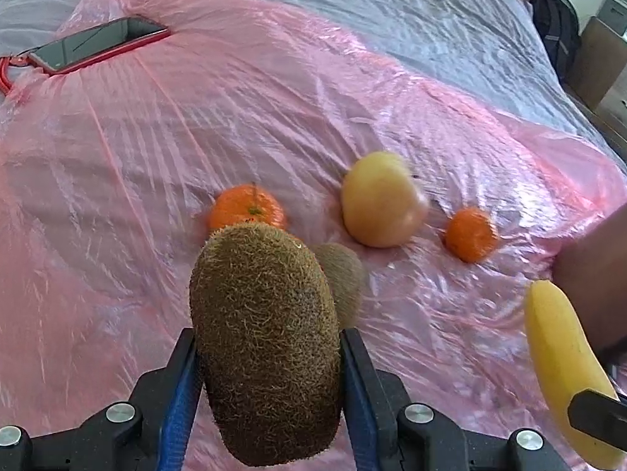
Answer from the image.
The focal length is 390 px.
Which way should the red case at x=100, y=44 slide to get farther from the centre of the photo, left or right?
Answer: left
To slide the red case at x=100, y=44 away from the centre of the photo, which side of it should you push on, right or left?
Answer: right
